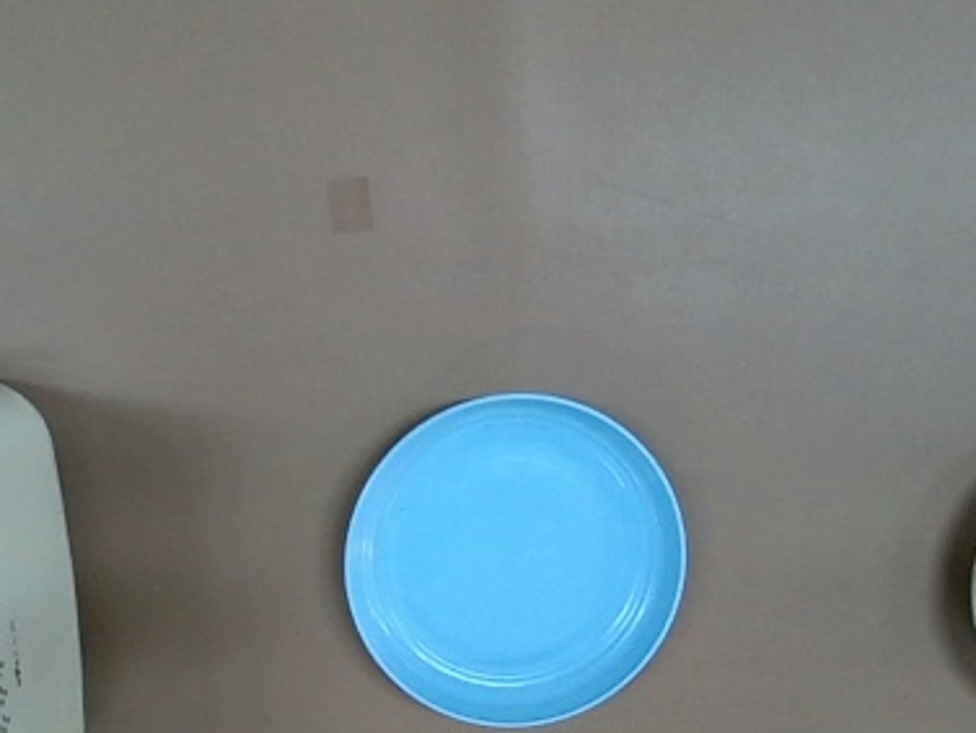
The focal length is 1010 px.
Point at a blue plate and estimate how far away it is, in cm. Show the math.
Pixel: (516, 547)
Edges: (345, 559), (684, 559)
Span in pixels = 684 - 345 = 339 px
Physical span ~ 19.8 cm
Distance = focal length * physical span / span in pixels = 1010 * 19.8 / 339 = 59.0 cm
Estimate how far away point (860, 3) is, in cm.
56.5
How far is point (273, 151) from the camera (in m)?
0.560
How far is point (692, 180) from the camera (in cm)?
57.5
